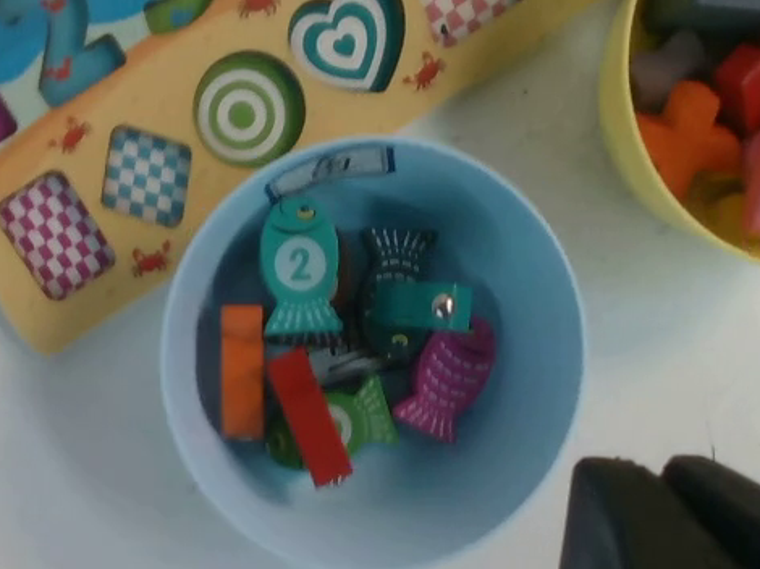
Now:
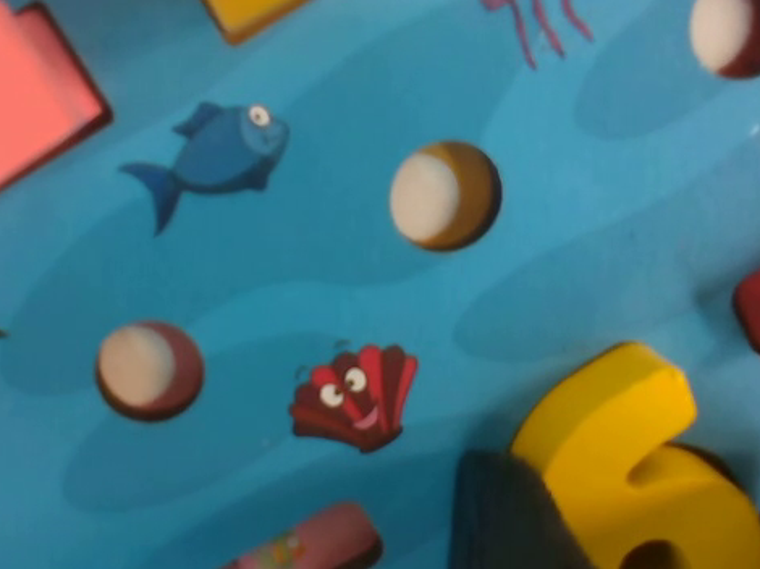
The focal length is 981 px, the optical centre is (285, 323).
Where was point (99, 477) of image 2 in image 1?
out of view
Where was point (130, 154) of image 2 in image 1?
out of view
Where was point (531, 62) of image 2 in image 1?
out of view
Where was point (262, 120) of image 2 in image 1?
out of view
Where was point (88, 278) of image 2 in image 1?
out of view
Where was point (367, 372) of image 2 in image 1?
out of view
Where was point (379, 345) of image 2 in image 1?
out of view
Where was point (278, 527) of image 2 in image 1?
out of view
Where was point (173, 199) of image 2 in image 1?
out of view
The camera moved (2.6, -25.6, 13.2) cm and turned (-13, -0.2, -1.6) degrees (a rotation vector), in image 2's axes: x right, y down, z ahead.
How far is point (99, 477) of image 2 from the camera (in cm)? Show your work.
In image 1: out of view, so can't triangulate
Depth by eye ≈ 11.6 cm
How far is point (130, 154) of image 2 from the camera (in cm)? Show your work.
In image 1: out of view, so can't triangulate
Depth by eye ≈ 10.4 cm
